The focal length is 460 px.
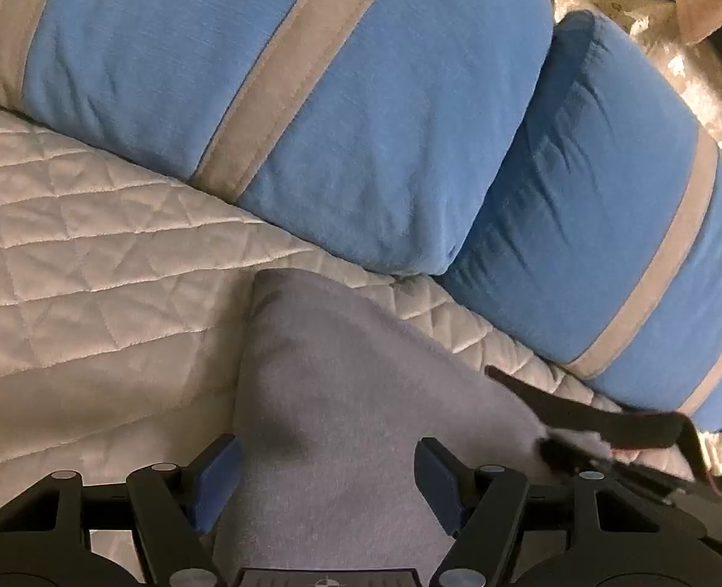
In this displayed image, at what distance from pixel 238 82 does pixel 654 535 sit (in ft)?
1.04

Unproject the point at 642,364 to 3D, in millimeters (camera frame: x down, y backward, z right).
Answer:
(72, -445, 323)

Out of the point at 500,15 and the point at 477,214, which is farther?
the point at 477,214

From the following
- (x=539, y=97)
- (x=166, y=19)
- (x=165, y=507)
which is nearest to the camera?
(x=165, y=507)

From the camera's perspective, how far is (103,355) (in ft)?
0.67

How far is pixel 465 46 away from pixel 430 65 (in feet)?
0.12

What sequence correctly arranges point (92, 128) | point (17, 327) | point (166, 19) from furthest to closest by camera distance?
point (92, 128)
point (166, 19)
point (17, 327)

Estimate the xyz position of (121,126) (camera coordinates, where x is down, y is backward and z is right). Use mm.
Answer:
(-126, -284, -170)

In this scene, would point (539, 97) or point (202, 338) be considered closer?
point (202, 338)

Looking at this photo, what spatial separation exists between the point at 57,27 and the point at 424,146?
0.28 m

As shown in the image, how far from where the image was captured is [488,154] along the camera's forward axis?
1.156ft

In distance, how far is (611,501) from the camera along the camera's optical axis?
0.08m

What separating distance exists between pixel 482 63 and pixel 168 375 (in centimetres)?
31.2

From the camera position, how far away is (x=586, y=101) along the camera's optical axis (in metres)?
0.34

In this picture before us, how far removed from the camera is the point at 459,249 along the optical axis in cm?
38.2

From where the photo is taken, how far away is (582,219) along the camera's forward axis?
1.219ft

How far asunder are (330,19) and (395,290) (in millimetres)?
216

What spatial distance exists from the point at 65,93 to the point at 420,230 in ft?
0.96

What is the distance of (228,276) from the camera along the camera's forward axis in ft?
0.96

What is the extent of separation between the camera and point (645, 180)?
0.36 m

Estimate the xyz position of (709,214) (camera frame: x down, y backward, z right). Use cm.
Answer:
(-9.7, -38.6, 38.1)

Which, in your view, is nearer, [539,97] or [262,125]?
[262,125]

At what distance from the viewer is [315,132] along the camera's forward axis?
0.31 m
